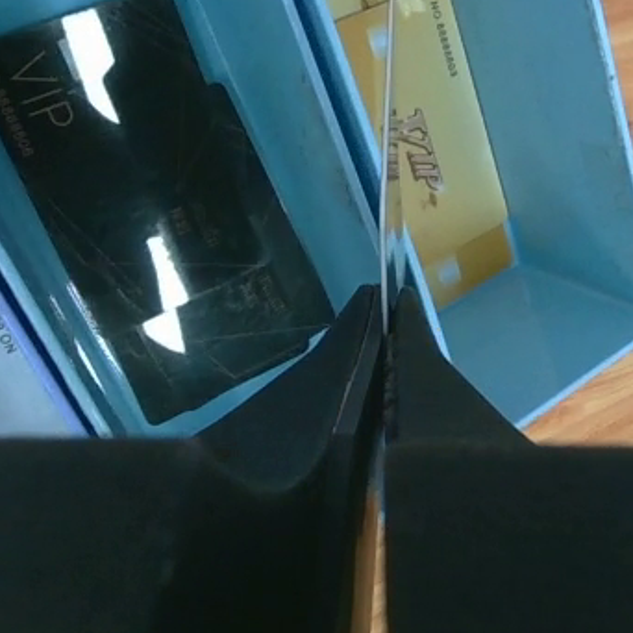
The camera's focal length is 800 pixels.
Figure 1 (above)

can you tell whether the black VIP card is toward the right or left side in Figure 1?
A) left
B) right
A
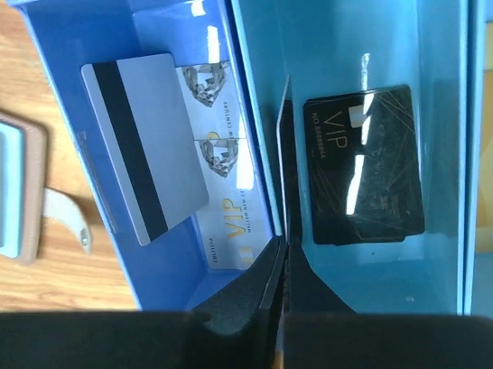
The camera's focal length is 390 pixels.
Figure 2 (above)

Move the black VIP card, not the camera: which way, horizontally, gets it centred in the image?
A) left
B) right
A
